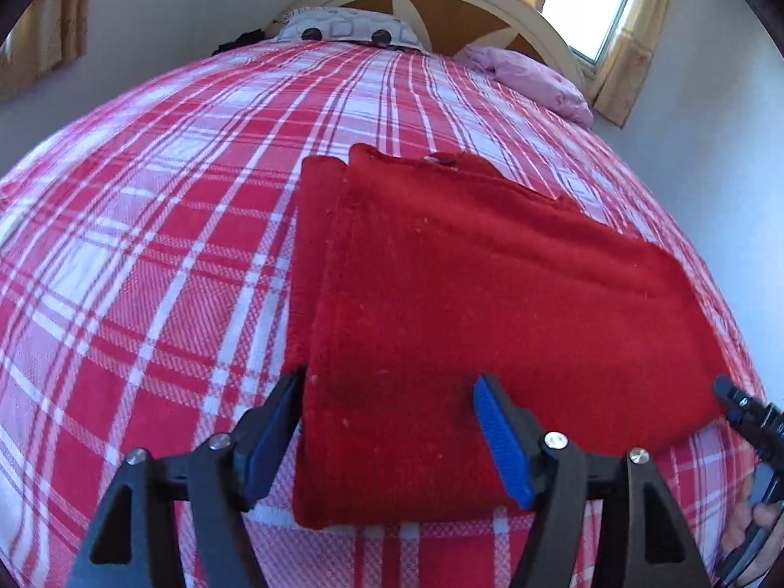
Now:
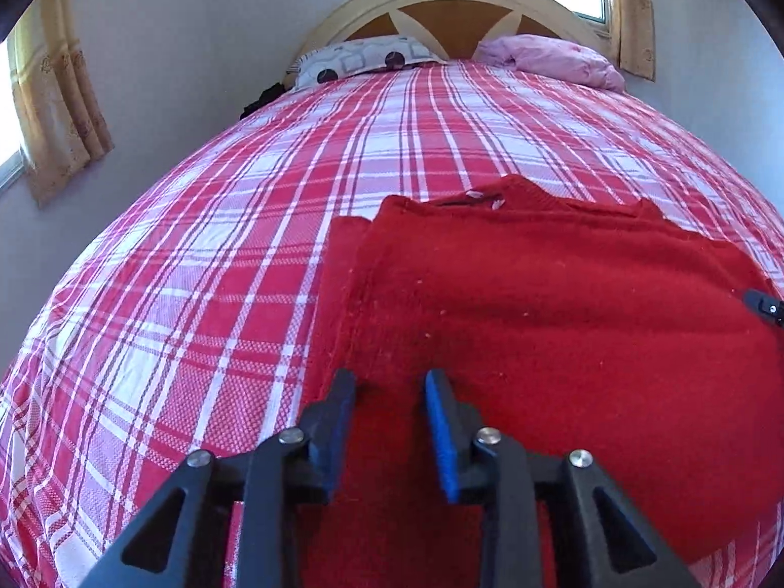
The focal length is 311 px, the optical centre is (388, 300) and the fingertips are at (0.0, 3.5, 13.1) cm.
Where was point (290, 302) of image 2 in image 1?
[264, 217]
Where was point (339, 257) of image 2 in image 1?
[317, 188]
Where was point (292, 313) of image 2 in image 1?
[265, 227]
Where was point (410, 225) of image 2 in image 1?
[385, 172]
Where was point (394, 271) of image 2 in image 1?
[376, 208]
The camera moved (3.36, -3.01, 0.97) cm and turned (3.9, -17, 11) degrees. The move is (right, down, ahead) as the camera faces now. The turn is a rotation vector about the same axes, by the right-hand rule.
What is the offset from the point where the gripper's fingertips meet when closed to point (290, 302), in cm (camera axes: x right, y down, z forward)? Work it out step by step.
In image 1: (264, 217)
Lens distortion: too large to triangulate
Depth ≈ 19.4 cm
Right of the camera ≈ -6.3 cm
Down from the camera ≈ 0.1 cm
Offset = (right, down, depth) - fingertips = (-6.3, 0.1, 19.4) - (0.0, 3.5, 13.1) = (-6.3, -3.4, 6.3) cm
Between the fingers? no
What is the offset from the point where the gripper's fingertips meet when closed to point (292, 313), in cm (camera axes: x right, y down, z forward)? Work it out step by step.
In image 1: (265, 227)
Lens distortion: too large to triangulate
Depth ≈ 18.6 cm
Right of the camera ≈ -5.9 cm
Down from the camera ≈ 0.8 cm
Offset = (right, down, depth) - fingertips = (-5.9, 0.8, 18.6) - (0.0, 3.5, 13.1) = (-5.9, -2.7, 5.5) cm
Between the fingers? no
